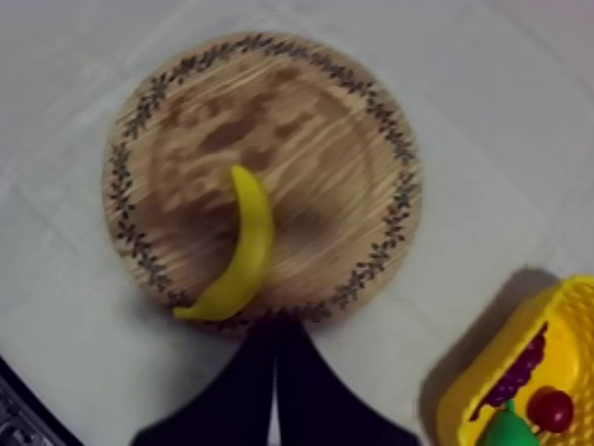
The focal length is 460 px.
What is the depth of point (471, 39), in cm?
47.9
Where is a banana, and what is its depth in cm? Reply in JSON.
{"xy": [243, 242], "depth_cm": 38.0}
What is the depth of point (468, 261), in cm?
43.4
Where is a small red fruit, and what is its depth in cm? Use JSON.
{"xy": [550, 408], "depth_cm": 38.6}
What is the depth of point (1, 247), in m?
0.394
